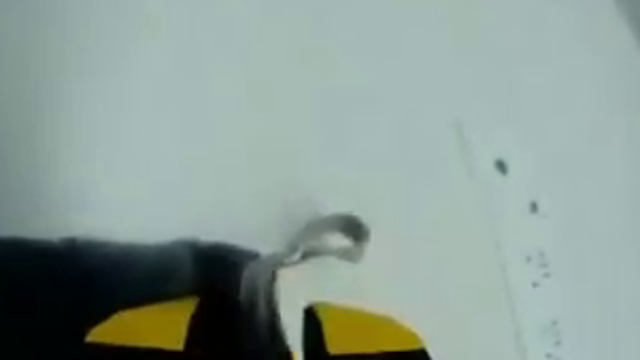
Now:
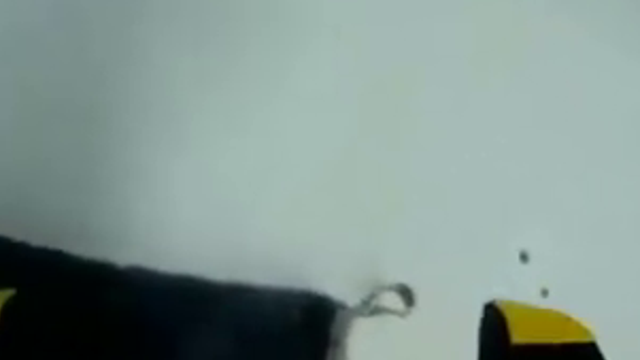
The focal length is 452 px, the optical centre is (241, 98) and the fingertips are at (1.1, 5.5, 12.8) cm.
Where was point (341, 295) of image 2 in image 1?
[252, 241]
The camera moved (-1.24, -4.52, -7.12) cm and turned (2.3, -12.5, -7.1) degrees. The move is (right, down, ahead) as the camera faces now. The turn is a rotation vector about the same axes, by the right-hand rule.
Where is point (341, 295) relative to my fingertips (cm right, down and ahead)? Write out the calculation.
In image 1: (252, 241)
Lens distortion: too large to triangulate
Estimated depth: about 21.8 cm
Right of the camera: about 5.3 cm
Down from the camera: about 10.3 cm
Offset = (right, down, depth) - fingertips = (5.3, 10.3, 21.8) - (1.1, 5.5, 12.8) = (4.2, 4.8, 9.0) cm
Between the fingers? no
